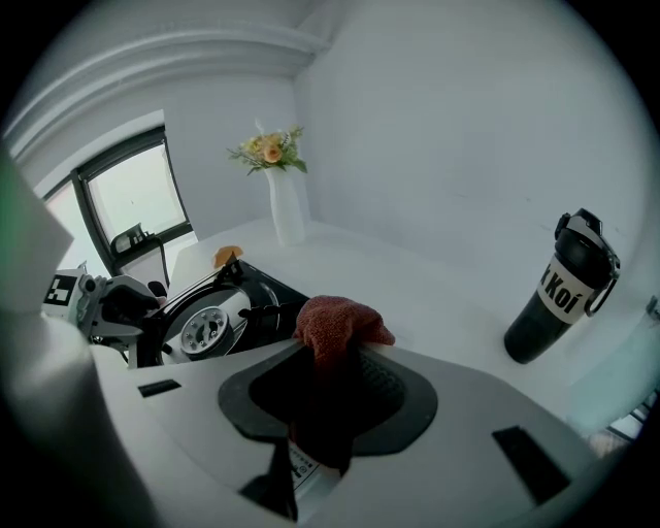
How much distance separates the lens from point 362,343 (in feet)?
0.300

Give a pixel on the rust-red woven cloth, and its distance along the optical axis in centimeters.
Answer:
[336,321], 9.9 centimeters

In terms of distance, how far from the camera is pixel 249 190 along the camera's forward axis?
1080 millimetres

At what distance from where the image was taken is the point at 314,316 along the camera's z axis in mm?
103

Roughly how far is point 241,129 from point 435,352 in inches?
60.43

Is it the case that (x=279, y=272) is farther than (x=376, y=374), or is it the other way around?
(x=279, y=272)

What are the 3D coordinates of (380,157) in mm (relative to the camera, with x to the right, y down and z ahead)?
(282, -585, 733)

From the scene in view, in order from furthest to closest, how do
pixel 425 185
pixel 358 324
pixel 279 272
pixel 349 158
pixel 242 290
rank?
pixel 349 158, pixel 425 185, pixel 279 272, pixel 242 290, pixel 358 324

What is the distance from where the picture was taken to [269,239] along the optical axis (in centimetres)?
54.2

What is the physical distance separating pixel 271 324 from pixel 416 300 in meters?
0.244

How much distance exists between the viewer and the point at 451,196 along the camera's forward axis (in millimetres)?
562

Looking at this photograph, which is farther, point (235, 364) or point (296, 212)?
point (296, 212)

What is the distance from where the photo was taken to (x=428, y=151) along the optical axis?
54.0cm

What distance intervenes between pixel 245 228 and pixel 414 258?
0.725 meters

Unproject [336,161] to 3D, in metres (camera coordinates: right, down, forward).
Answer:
(0.056, -0.708, 0.961)

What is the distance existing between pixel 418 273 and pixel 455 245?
54.1 centimetres

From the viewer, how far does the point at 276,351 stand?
0.080 metres

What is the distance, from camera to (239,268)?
0.782 ft
